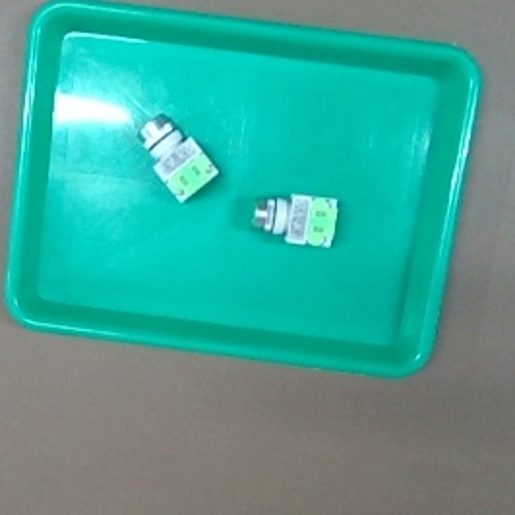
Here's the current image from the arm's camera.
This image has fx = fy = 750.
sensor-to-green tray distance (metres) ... 0.58
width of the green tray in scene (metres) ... 0.33
